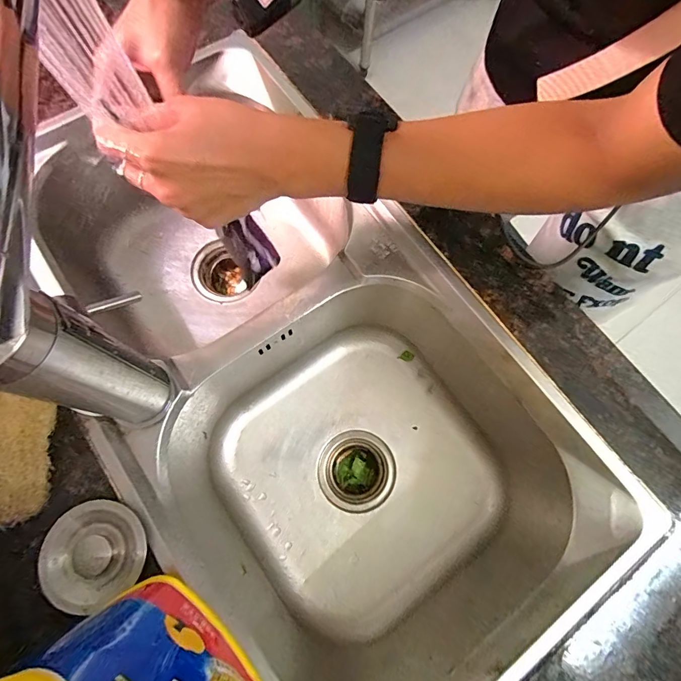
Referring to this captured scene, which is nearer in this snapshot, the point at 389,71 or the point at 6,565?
the point at 6,565

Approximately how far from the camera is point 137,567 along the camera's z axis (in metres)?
0.336

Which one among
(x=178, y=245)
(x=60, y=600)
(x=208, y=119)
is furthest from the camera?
(x=178, y=245)

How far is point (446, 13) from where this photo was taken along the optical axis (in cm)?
174.7

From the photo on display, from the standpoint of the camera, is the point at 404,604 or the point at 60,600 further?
the point at 404,604

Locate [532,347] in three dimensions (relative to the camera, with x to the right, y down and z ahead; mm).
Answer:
(202, 8, 422)

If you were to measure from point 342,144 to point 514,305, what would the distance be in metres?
0.259

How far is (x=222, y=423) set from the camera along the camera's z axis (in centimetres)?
53.6

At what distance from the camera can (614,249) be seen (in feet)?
1.594

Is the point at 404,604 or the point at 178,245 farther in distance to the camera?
the point at 178,245

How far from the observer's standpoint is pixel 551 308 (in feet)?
1.432

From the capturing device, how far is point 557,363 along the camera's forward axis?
1.371 feet

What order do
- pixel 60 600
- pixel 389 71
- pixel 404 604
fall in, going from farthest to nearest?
1. pixel 389 71
2. pixel 404 604
3. pixel 60 600

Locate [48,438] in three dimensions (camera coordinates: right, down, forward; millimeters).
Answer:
(-256, 86, 351)

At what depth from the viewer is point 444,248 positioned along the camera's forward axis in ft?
1.479

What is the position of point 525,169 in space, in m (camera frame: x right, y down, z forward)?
(0.128, -0.118, 0.277)

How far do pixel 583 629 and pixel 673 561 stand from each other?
0.112 metres

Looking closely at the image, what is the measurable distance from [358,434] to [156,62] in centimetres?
48.9

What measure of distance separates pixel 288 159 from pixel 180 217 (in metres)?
0.427

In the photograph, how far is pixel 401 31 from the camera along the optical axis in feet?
5.528

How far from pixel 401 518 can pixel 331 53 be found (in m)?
0.627

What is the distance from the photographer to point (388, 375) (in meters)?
0.607

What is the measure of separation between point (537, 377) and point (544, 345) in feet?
0.122
